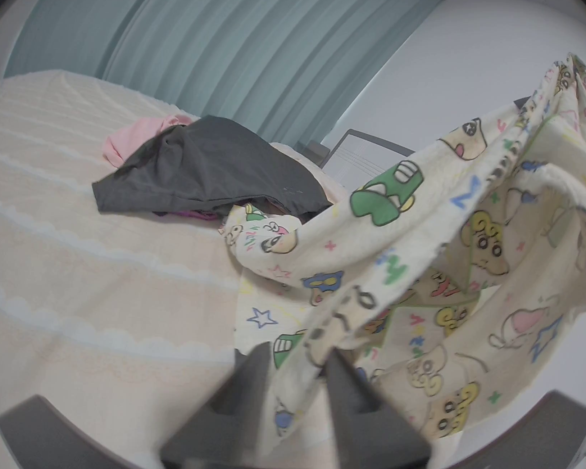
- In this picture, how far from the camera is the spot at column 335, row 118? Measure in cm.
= 143
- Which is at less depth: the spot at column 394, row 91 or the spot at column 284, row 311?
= spot at column 284, row 311
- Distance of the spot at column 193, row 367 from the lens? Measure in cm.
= 10
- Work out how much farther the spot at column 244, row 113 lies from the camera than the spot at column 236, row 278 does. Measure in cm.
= 100
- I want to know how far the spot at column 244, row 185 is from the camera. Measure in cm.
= 26
